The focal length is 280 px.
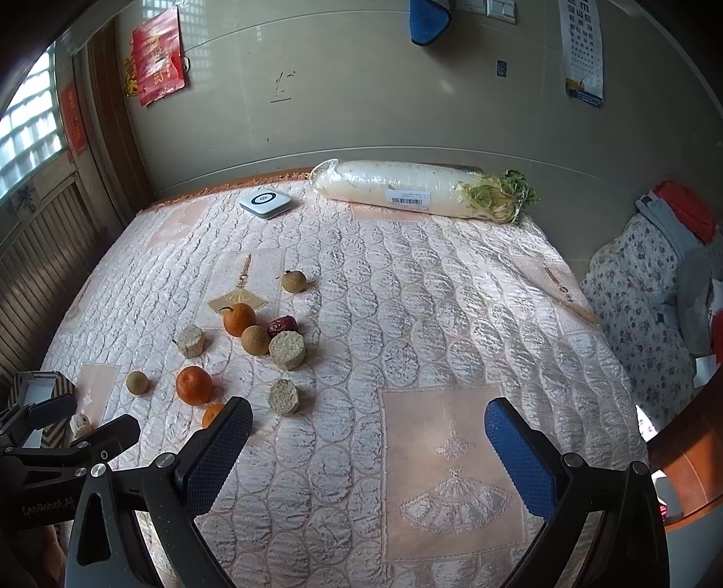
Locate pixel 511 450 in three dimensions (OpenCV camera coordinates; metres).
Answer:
(0.052, 0.046, 0.081)

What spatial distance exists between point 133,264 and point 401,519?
1.736 ft

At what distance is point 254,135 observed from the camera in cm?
56.9

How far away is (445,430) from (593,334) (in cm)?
19.6

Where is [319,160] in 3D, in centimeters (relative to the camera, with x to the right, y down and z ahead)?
(-11.7, -42.7, 64.8)

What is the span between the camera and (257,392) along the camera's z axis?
21.7 cm

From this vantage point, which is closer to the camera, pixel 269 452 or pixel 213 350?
pixel 269 452

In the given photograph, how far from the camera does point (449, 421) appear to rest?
7.70 inches

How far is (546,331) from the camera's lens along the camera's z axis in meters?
0.24

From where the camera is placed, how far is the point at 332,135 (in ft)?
1.97

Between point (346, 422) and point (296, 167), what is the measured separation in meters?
0.69

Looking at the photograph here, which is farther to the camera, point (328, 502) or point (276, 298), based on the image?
point (276, 298)

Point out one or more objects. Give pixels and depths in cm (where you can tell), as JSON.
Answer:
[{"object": "long wrapped radish", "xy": [420, 191], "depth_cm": 33.9}, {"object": "floral cushion", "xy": [641, 289]}]

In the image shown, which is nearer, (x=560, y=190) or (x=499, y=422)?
(x=499, y=422)

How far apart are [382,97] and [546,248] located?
53.8 centimetres

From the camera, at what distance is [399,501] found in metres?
0.16

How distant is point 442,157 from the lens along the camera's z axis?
655 mm

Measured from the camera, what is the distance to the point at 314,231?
360mm
